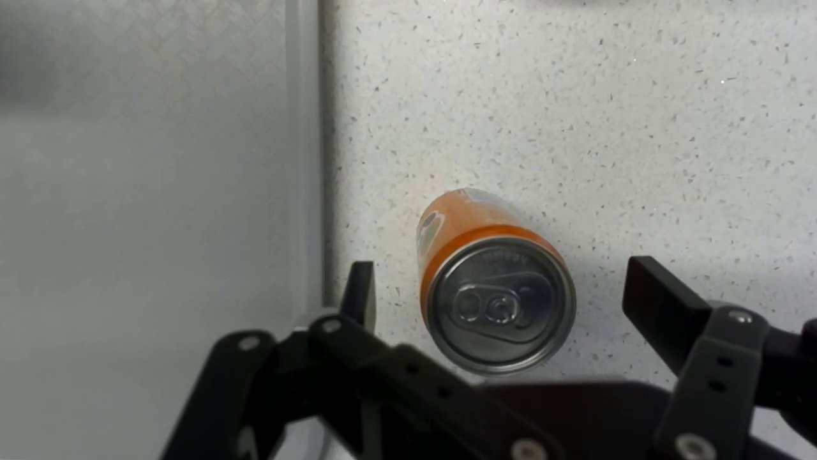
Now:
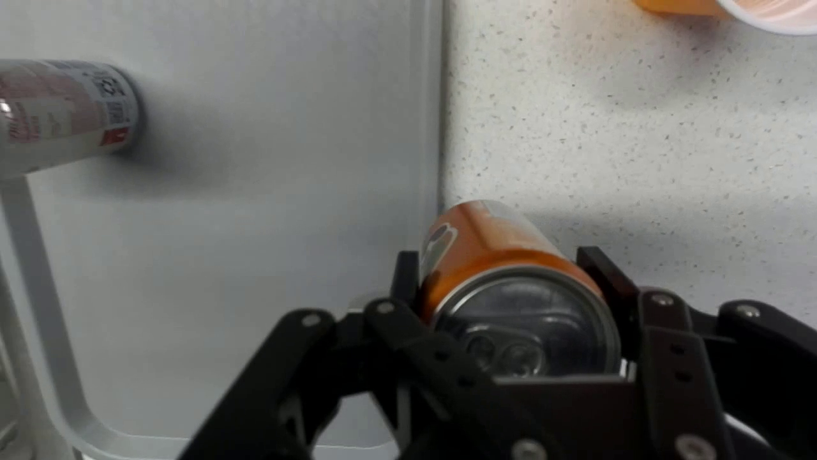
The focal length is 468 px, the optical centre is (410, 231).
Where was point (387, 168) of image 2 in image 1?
[260, 78]
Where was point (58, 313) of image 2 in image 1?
out of view
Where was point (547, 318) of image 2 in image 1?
moved
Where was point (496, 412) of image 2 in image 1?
on the gripper
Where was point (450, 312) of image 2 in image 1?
moved
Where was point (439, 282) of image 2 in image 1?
moved
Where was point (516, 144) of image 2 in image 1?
[420, 49]
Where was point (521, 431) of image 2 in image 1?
on the gripper
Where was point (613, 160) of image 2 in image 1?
[538, 70]
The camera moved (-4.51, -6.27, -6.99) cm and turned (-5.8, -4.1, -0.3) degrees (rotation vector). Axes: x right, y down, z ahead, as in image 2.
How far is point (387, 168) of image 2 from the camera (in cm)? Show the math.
Match in image 1: (260, 78)
Lens distortion: small
With the camera's turn undone = (260, 78) rotated by (5.8, 4.1, 0.3) degrees = (292, 27)
Parallax in y = 27 - 168 = -141 px
Pixels from centre = 27 - 231 = -204 px
Depth = (focal length * move down - pixels from centre * move ahead) / parallax = (468 * (-6.27) - (-204) * (-6.99)) / (-141) = (-2934.36 - 1425.96) / (-141) = -4360.32 / (-141) = 30.9 cm
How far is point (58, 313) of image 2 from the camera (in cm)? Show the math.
Match in image 1: out of view, so can't triangulate
Depth: about 35.8 cm
